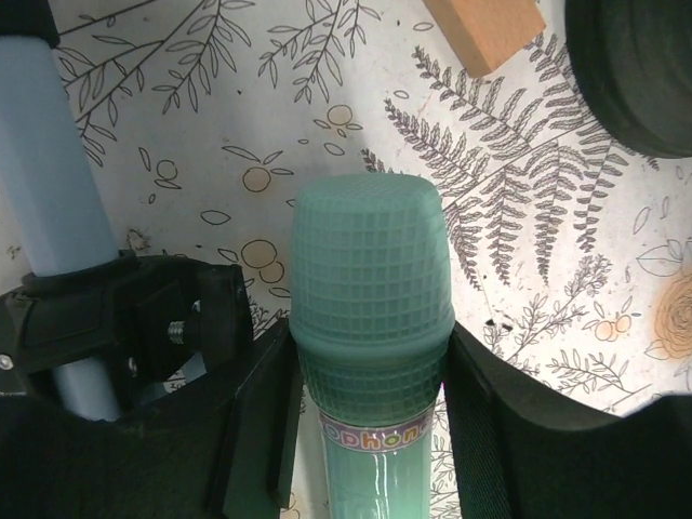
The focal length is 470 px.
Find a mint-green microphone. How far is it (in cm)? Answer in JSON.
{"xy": [371, 302], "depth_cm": 10.5}
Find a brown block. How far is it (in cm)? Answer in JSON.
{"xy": [489, 27], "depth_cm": 14.5}
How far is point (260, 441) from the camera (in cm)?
6.1
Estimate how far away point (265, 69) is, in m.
0.142
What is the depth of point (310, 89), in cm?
14.7
